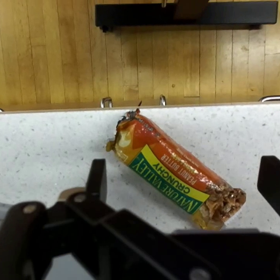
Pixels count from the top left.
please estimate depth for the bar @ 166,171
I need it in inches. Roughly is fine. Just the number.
9
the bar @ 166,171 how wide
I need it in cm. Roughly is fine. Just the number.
4
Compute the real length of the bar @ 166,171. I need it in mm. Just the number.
121
